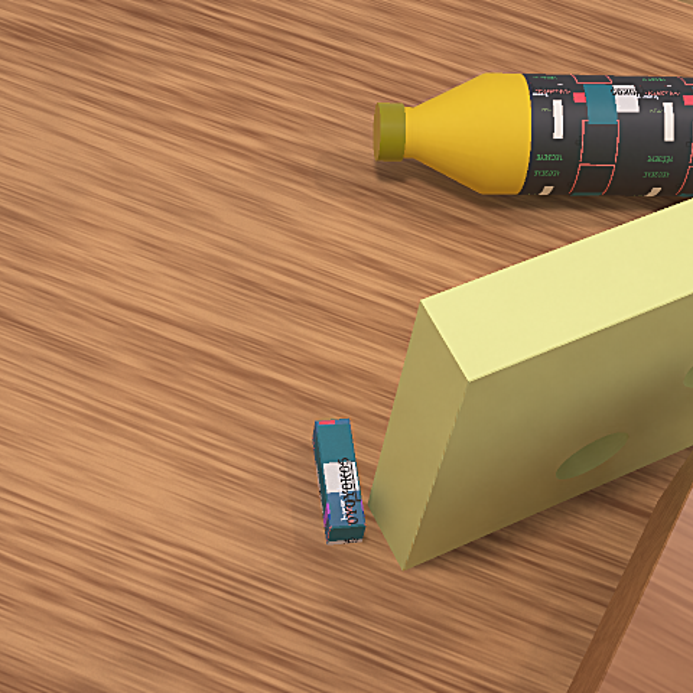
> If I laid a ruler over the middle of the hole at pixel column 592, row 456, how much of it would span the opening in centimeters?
around 3.7 centimetres
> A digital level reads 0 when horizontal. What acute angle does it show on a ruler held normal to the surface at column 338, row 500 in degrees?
around 90°
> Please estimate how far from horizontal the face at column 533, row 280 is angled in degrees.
around 0°
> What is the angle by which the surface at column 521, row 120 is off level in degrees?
around 26°
